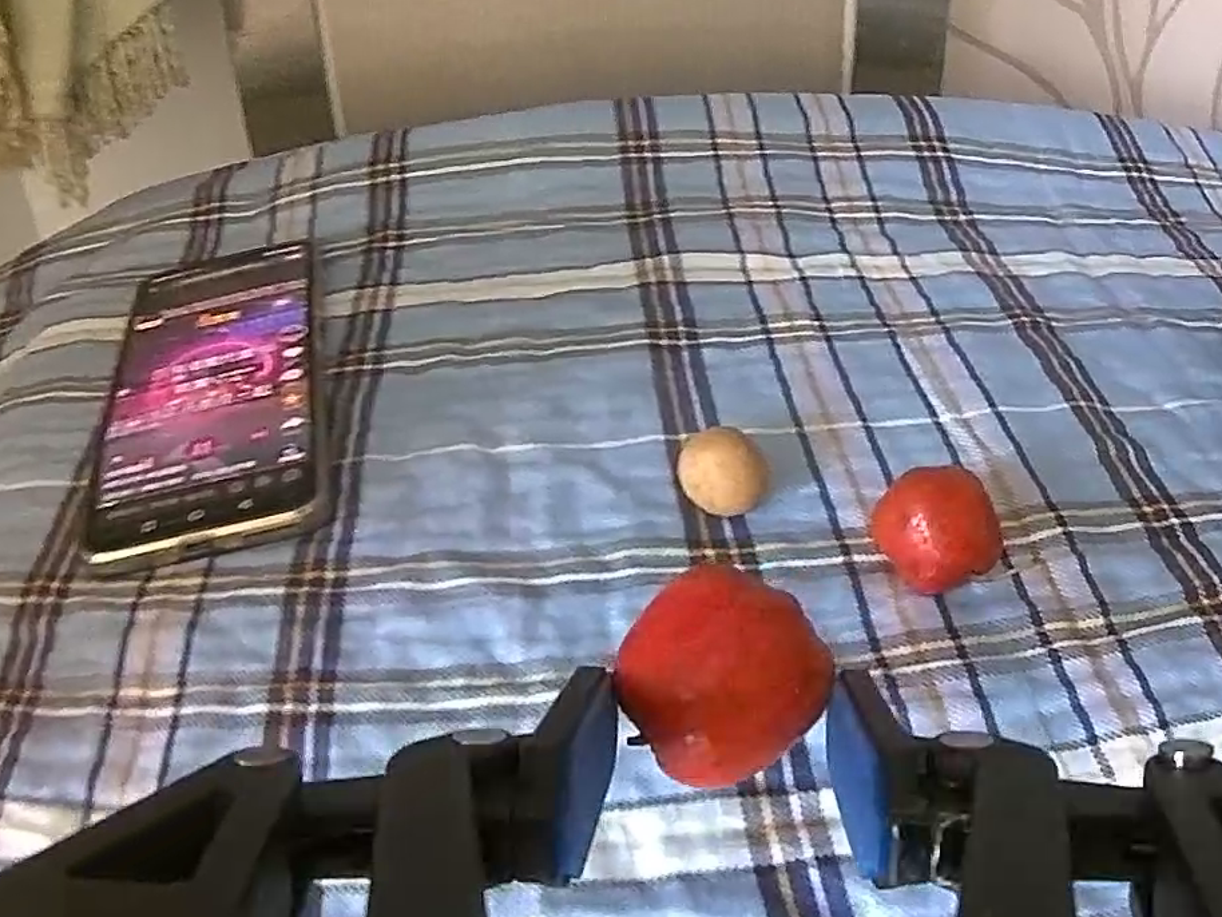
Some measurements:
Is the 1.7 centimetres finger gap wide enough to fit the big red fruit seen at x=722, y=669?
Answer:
no
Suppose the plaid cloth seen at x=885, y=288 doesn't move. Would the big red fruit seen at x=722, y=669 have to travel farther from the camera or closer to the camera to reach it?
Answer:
farther
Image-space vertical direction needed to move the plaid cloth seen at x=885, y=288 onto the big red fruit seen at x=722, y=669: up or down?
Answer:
down
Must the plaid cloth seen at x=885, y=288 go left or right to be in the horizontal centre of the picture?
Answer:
left
